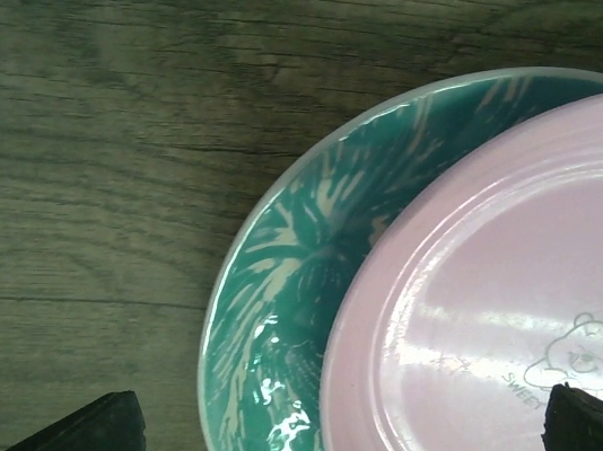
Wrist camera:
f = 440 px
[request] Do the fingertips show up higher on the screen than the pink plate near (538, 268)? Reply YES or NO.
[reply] NO.
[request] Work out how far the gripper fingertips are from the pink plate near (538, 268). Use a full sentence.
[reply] The gap from the gripper tips to the pink plate near (538, 268) is around 9.4 centimeters.
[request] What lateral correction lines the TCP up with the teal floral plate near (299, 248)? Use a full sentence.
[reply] Compared with the fingertips, the teal floral plate near (299, 248) sits off to the side by 1.4 centimeters to the left.
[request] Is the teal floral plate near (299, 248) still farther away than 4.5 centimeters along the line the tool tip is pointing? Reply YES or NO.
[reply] YES.
